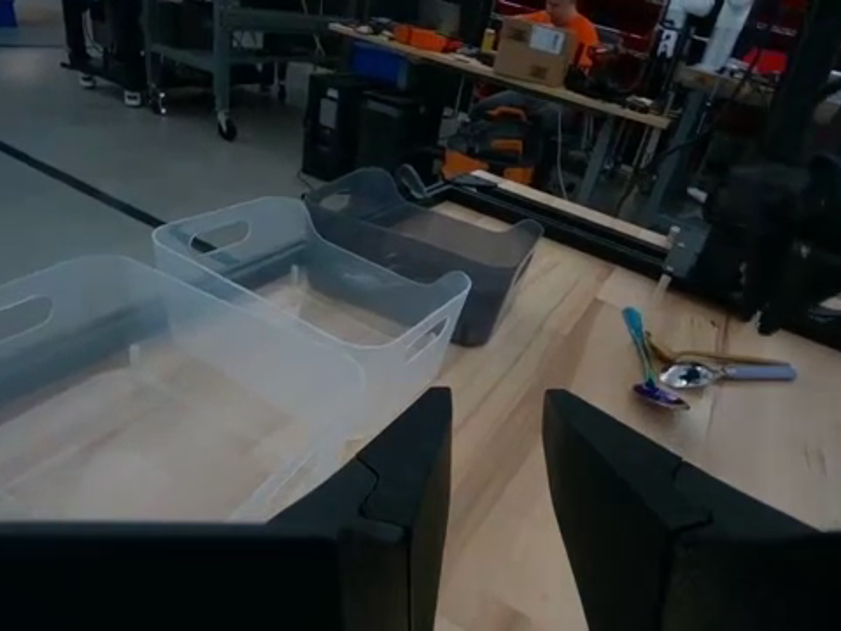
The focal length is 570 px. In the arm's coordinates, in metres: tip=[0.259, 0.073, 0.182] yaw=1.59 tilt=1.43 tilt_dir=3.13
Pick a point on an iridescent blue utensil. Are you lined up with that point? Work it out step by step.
Iridescent blue utensil: at (656, 395)
Spot straight below the gripper: below the image
Error right in the image: about 0.197 m
Error up in the image: about 0.294 m
Image right, in the arm's axes = (cos(yaw), sin(yaw)) = (cos(1.59), sin(1.59)) = (-0.019, 1.000)
Image up, in the arm's axes = (-sin(yaw), cos(yaw)) = (-1.000, -0.019)
Move = error right * image right + error up * image up = 0.197 * (-0.019, 1.000) + 0.294 * (-1.000, -0.019) = (-0.298, 0.191) m
Goal = tip + move = (0.259, 0.073) + (-0.298, 0.191) = (-0.039, 0.264) m
Distance to move = sqrt((-0.298)^2 + 0.191^2) = 0.354 m
Lined up (within 0.02 m)? 0.354 >= 0.02, so no
